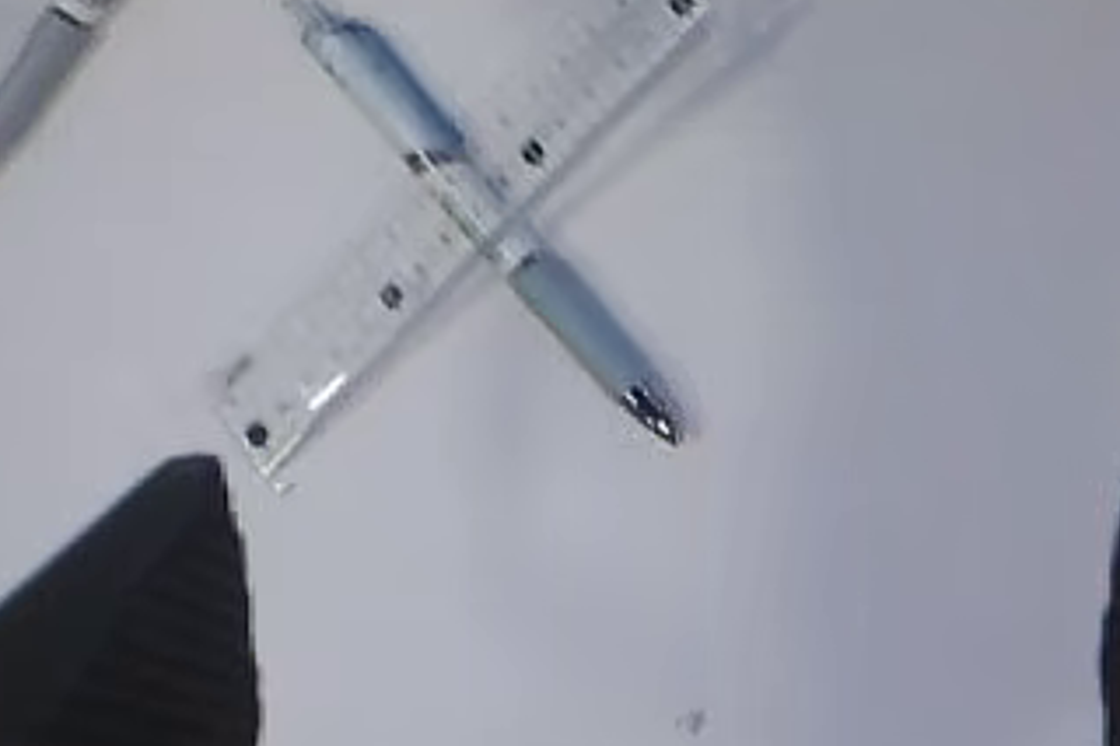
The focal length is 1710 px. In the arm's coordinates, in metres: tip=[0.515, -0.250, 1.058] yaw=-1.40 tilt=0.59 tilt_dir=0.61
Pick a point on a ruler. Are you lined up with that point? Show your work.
Ruler: at (610, 64)
Where the gripper would land: (974, 368)
Offset right in the image ≈ -0.080 m
Offset up in the image ≈ 0.069 m
Image right, in the arm's axes = (cos(yaw), sin(yaw)) = (cos(-1.40), sin(-1.40)) = (0.170, -0.985)
Image up, in the arm's axes = (-sin(yaw), cos(yaw)) = (0.985, 0.170)
Move = offset right · image right + offset up · image up = -0.080 · (0.170, -0.985) + 0.069 · (0.985, 0.170) = (0.054, 0.091) m
New position = tip + move = (0.515, -0.250) + (0.054, 0.091) = (0.569, -0.159) m
Length of the move = √(0.054² + 0.091²) = 0.106 m
Lined up (within 0.02 m)? 0.106 ≥ 0.02, so no
